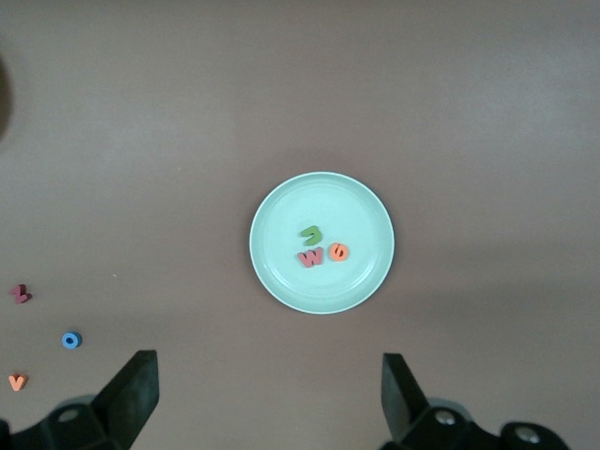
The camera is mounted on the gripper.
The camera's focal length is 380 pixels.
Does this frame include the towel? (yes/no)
No
Point to the green plate, then give the depth in inches.
(277, 274), 21.6 inches
